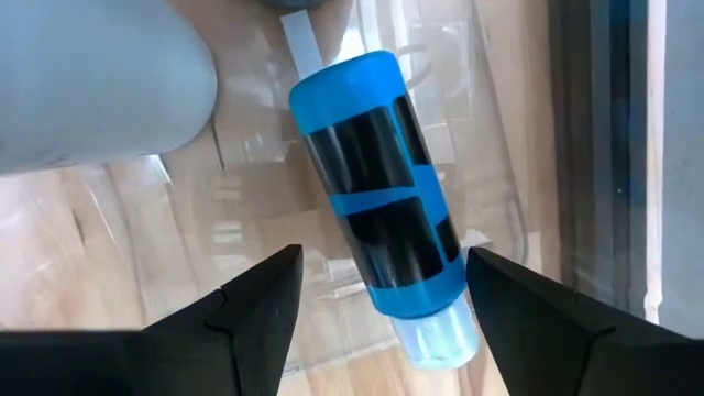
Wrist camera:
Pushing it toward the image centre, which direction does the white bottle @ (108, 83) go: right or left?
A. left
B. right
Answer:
B
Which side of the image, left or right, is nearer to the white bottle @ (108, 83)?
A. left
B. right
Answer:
A
